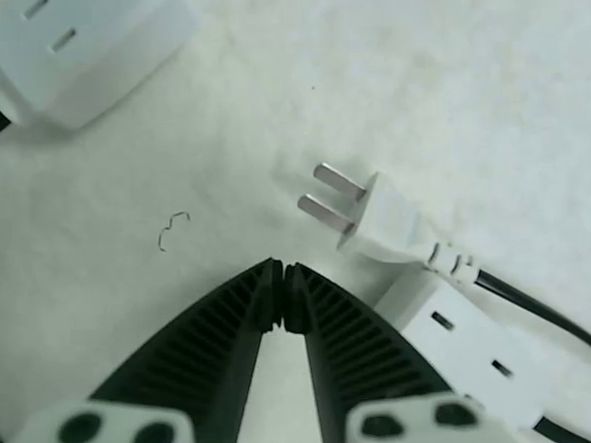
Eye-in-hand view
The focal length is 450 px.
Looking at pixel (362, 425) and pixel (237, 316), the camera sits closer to pixel (362, 425).
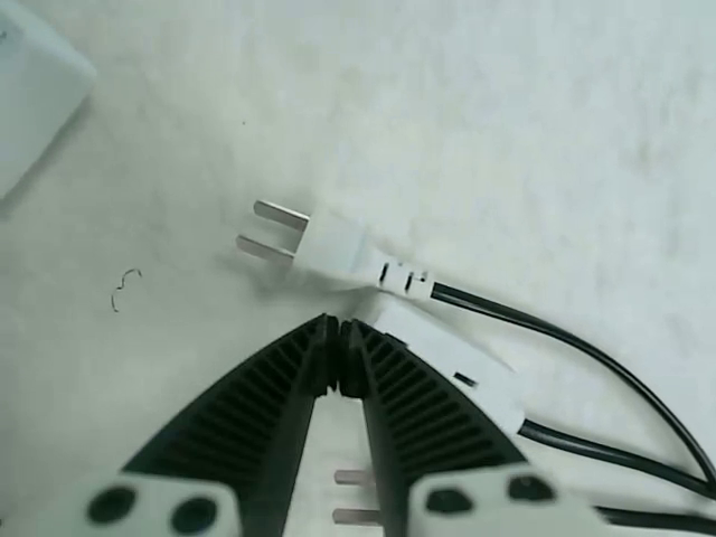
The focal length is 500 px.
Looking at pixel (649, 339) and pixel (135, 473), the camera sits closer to pixel (135, 473).
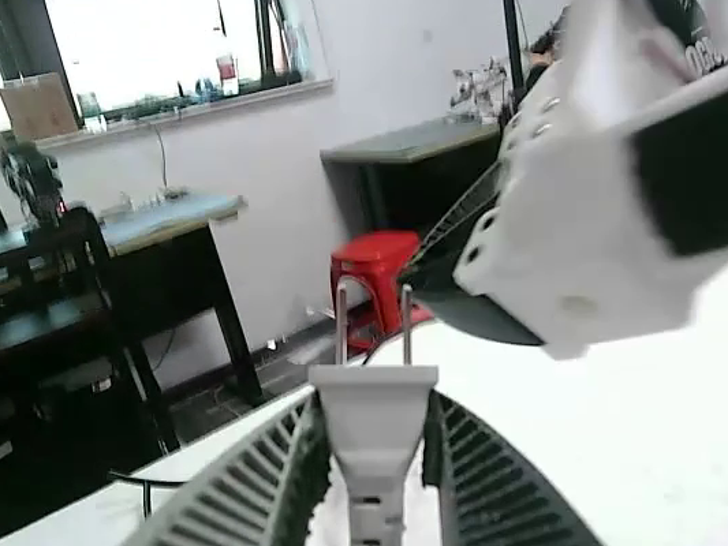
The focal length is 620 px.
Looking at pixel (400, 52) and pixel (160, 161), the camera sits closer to pixel (160, 161).
